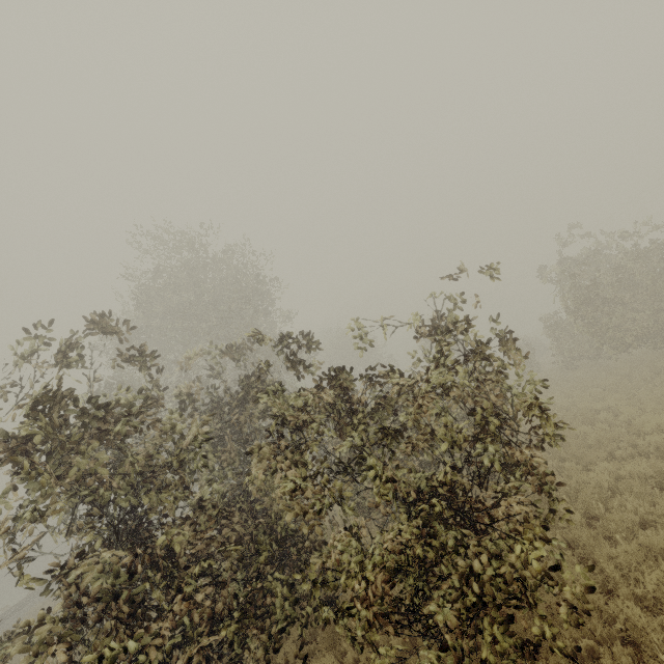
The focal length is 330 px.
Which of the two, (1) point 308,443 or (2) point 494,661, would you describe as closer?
(2) point 494,661

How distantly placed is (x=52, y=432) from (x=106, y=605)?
237 cm

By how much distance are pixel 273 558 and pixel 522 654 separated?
3.74 m

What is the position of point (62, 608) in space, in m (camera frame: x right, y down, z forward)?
(-3.61, 3.71, 4.45)

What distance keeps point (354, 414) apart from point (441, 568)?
2.42 m

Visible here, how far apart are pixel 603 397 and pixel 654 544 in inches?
394

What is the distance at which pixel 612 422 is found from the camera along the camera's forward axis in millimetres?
11375

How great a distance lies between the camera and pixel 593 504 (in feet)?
22.3

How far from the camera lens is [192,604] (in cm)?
469

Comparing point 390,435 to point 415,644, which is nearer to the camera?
point 390,435

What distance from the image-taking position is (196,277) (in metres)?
19.7

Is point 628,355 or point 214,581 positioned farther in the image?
point 628,355

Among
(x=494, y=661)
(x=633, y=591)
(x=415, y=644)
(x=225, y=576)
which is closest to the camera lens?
(x=494, y=661)

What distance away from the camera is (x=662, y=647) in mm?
4184

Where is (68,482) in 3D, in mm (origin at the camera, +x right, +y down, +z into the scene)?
(-3565, 2046, 4500)

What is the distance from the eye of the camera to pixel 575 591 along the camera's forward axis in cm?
402

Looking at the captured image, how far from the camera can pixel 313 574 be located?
4.47m

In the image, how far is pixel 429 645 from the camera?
200 inches

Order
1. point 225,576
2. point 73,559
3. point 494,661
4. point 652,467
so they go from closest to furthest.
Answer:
point 494,661, point 73,559, point 225,576, point 652,467

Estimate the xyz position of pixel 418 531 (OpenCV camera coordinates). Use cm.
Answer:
(115, 265, 440)

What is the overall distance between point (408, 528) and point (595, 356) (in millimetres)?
19863

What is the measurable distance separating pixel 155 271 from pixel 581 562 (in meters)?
19.2

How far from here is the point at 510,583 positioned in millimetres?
3492
